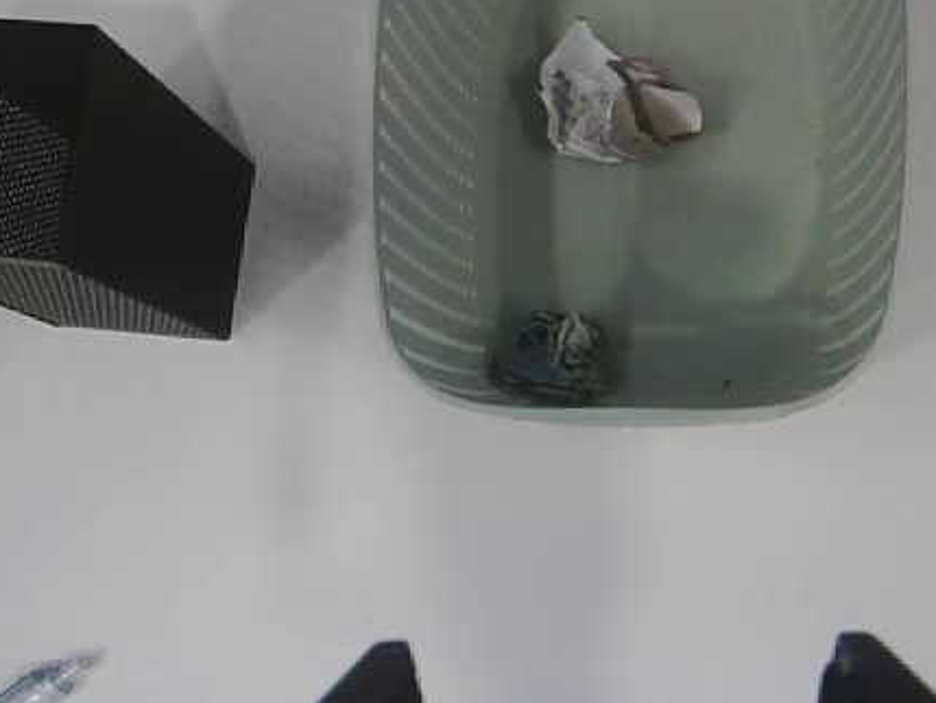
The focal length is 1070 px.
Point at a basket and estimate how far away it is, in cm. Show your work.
Pixel: (411, 177)
Edges: (374, 189), (902, 189)
Apparent size = 902 − 374 = 528 px
True size ≈ 15.7 cm
Depth = focal length × true size ÷ apparent size = 1070 × 15.7 ÷ 528 = 31.8 cm
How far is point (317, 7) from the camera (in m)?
0.43
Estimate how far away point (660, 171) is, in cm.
40.3
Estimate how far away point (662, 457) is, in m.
0.39
